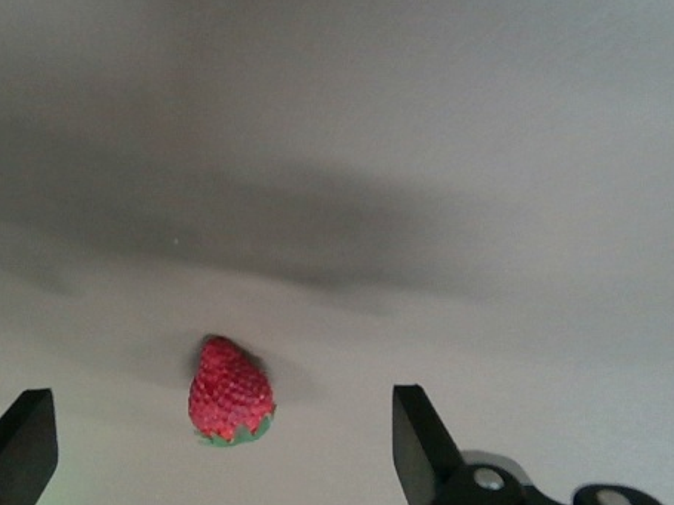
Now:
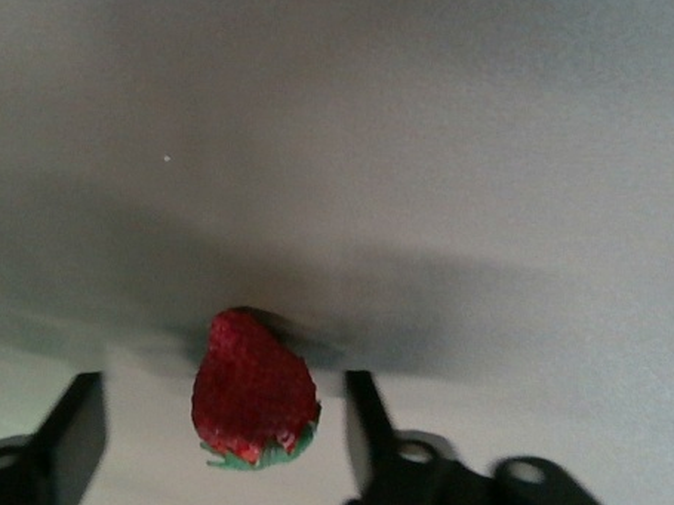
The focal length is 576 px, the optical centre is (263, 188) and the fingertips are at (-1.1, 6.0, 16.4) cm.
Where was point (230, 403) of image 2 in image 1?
[215, 403]
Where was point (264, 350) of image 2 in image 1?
[239, 366]
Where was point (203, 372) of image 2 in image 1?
[197, 381]
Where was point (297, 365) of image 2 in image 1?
[260, 375]
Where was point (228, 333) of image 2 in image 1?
[215, 355]
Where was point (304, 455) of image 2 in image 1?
[264, 436]
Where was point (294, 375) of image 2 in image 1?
[260, 381]
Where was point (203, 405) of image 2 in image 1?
[197, 402]
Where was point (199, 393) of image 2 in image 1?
[194, 394]
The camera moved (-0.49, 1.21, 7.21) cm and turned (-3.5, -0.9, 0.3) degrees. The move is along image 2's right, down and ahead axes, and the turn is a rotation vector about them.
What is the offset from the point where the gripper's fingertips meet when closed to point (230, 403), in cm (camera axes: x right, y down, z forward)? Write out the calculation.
In image 1: (215, 403)
Lens distortion: small
With the camera's turn undone = (215, 403) rotated by (3.5, 0.9, -0.3) degrees = (226, 364)
Disparity in y = 364 − 403 = -39 px
Pixels from centre = 364 − 188 = 176 px
Depth = (focal length × move down − pixels from centre × move ahead) ÷ disparity = (576 × 1.21 − 176 × 7.21) ÷ (-39) = (696.96 − 1268.96) ÷ (-39) = -572 ÷ (-39) = 14.7 cm
Right of the camera = (x − centre x) × depth ÷ focal length = (230 − 263) × 14.7 ÷ 576 = -0.8 cm
Down from the camera = (y − centre y) × depth ÷ focal length = (403 − 188) × 14.7 ÷ 576 = 5.5 cm
From the fingertips = (right, down, depth) − fingertips = (-0.8, 5.5, 14.7) − (-1.1, 6.0, 16.4) = (0.3, -0.5, -1.7) cm
Between the fingers? yes
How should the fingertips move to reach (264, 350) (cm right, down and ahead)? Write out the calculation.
In image 1: (239, 366)
Lens distortion: small, but the point shifts too little to triangulate reliably
Estimated depth ≈ 14.5 cm
Right of the camera = (x − centre x) × depth ÷ focal length = (264 − 263) × 14.5 ÷ 576 = 0.0 cm
Down from the camera = (y − centre y) × depth ÷ focal length = (350 − 188) × 14.5 ÷ 576 = 4.1 cm
From the fingertips = (right, down, depth) − fingertips = (0.0, 4.1, 14.5) − (-1.1, 6.0, 16.4) = (1.1, -1.9, -1.9) cm
Between the fingers? no
